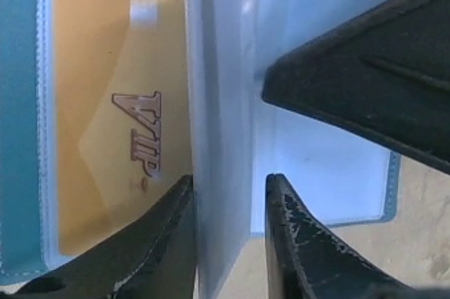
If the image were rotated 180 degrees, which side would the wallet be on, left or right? right
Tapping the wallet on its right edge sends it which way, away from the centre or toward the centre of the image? away from the centre
